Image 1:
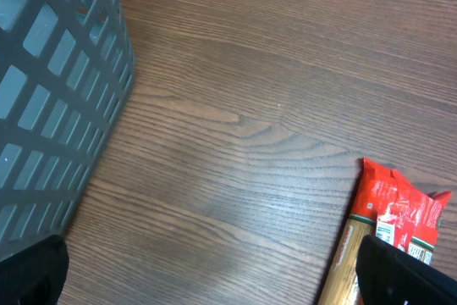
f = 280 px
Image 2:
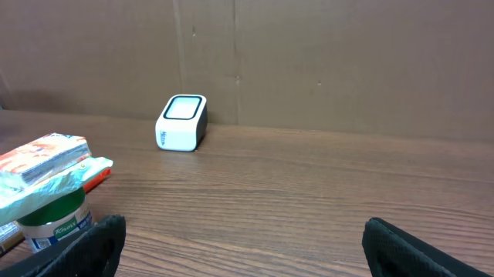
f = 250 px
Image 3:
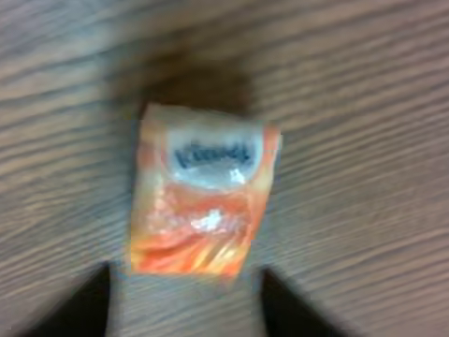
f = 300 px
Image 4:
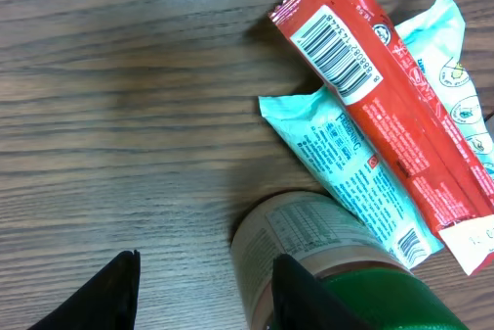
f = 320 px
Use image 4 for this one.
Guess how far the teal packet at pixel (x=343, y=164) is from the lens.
Around 13 centimetres
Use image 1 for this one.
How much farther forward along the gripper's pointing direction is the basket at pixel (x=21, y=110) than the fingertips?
Around 7 centimetres
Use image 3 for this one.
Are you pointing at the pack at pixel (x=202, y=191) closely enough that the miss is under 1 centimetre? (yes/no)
No
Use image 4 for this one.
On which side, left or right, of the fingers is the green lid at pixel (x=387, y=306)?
Right
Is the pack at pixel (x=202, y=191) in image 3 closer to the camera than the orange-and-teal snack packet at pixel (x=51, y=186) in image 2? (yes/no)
Yes
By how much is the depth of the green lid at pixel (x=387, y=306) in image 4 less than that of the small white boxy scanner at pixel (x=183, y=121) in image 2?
43 centimetres
